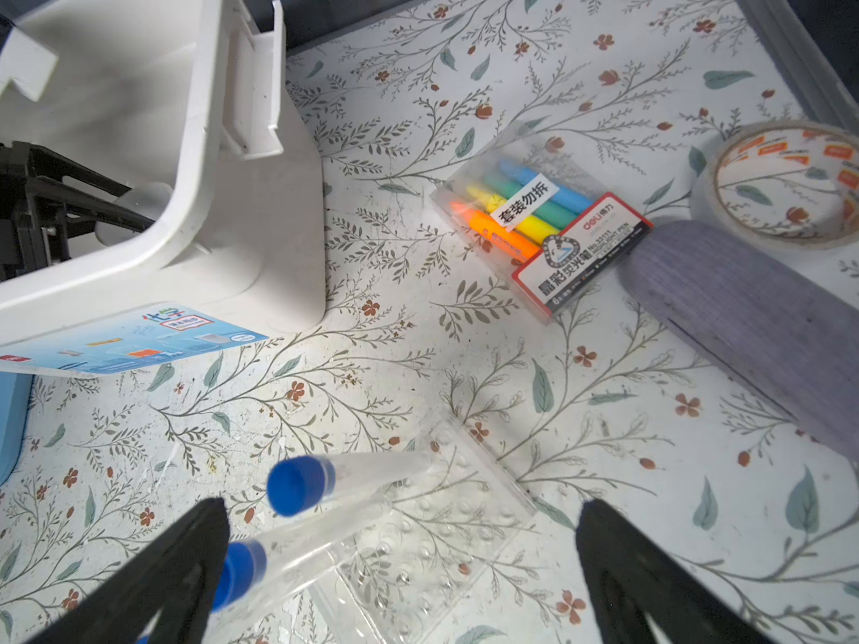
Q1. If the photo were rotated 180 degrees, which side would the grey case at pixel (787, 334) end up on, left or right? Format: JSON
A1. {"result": "left"}

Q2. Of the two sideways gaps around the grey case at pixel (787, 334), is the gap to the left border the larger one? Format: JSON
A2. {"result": "yes"}

